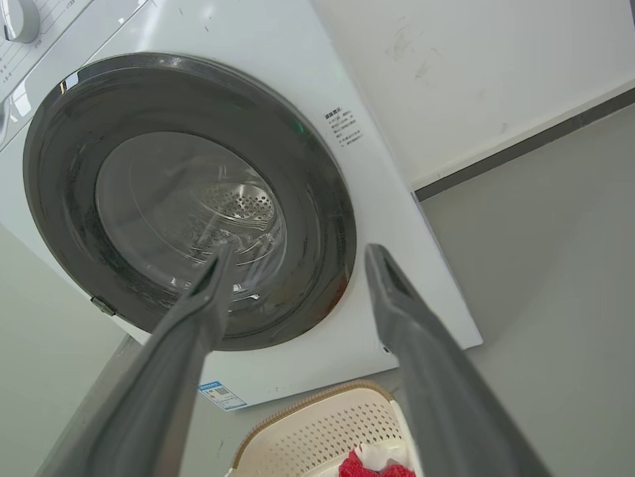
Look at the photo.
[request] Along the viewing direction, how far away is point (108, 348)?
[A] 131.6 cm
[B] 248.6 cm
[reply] [A]
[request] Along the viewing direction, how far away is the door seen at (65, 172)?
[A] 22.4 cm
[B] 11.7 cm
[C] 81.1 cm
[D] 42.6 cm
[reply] [D]
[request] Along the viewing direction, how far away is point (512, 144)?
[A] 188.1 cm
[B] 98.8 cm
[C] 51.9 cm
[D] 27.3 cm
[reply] [B]
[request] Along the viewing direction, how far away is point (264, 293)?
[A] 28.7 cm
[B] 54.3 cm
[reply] [B]
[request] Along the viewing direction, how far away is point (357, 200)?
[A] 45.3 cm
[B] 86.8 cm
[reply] [A]
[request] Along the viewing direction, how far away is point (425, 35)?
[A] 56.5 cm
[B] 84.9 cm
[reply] [B]
